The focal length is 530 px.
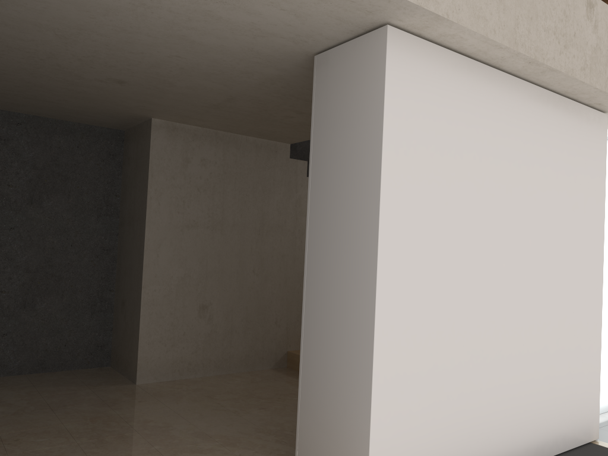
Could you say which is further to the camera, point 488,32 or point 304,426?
point 304,426

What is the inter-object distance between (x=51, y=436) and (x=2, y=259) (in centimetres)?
211

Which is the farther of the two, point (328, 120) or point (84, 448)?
point (84, 448)

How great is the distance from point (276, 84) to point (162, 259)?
85.9 inches

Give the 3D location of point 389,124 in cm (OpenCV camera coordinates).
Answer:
(43, -52, 264)

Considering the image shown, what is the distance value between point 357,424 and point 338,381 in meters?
0.24

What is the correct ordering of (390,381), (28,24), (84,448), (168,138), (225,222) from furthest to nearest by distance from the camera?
(225,222)
(168,138)
(84,448)
(28,24)
(390,381)

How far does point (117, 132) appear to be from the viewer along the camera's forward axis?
5570 mm

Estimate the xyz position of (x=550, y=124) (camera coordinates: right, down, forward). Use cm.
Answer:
(166, -70, 355)

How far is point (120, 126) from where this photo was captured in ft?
17.8

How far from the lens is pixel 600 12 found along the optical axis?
11.6 feet

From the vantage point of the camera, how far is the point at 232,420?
4021 mm

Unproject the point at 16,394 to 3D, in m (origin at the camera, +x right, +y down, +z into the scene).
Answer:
(-2.41, 1.40, 4.41)

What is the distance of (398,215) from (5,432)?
3021mm

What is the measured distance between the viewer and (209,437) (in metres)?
3.64

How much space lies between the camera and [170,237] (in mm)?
5081

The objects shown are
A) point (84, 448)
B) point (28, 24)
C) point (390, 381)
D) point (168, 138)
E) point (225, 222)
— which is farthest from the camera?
point (225, 222)

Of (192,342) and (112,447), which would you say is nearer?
(112,447)

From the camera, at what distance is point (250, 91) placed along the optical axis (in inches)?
156

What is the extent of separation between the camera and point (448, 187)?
2917 millimetres

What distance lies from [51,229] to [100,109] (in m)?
1.34

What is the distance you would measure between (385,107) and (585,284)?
2295mm

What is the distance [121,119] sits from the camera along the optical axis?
508cm
